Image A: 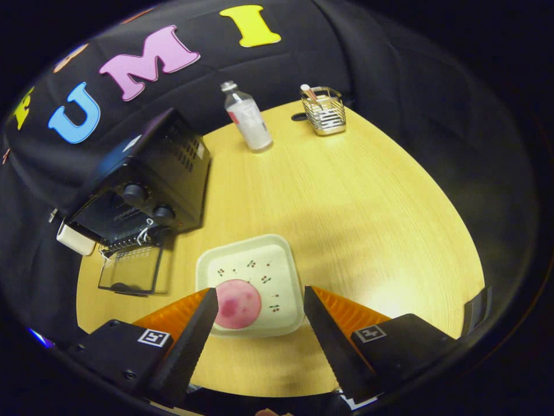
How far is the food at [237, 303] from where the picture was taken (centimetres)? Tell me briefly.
Close to 21.3 cm.
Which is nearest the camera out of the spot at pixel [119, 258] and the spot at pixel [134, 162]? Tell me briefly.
The spot at pixel [134, 162] is closer to the camera.
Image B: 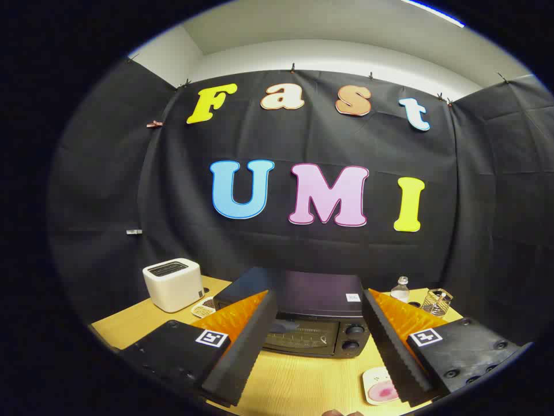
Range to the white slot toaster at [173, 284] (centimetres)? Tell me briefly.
Roughly 47.4 cm from the viewpoint.
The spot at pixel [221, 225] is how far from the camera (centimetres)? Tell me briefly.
89.5 cm or so.
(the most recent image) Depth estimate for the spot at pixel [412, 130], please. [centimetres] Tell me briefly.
77.2 cm or so.
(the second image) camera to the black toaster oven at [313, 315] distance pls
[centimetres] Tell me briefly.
It's 28.4 cm away.
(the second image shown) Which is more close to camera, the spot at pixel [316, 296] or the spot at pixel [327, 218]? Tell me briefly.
That's the spot at pixel [316, 296].
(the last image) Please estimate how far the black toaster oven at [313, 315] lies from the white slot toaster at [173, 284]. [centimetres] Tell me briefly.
They're about 43.5 cm apart.
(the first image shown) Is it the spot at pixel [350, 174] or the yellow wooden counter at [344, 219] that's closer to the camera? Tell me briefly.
It looks like the yellow wooden counter at [344, 219] is nearer.
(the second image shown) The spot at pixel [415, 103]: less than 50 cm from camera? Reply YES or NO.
NO
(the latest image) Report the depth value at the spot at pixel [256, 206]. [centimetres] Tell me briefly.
Approximately 87.3 cm.
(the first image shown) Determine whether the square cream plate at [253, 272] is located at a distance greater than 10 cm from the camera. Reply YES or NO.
YES
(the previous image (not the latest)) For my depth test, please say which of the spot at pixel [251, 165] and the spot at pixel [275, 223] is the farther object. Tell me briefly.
That's the spot at pixel [251, 165].
